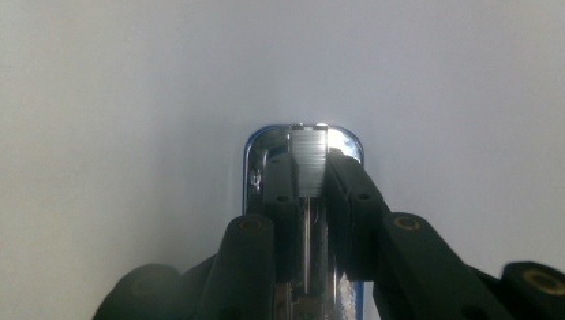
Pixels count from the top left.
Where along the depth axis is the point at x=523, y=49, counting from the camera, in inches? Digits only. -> 5.9
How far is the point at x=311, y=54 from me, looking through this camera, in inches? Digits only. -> 6.0
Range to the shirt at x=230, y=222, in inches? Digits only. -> shirt not visible
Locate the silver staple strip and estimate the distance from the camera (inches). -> x=309, y=160, 3.9 in
